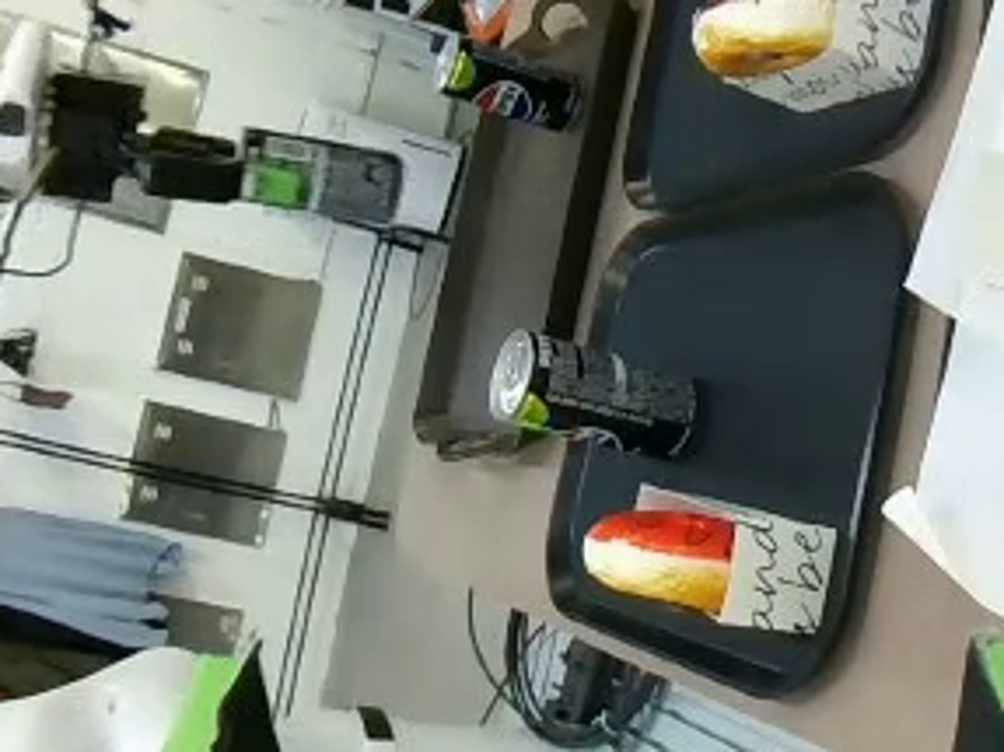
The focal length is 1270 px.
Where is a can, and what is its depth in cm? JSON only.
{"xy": [571, 389], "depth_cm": 69.1}
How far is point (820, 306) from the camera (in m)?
0.65
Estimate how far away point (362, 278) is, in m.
4.47
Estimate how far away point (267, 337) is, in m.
4.31
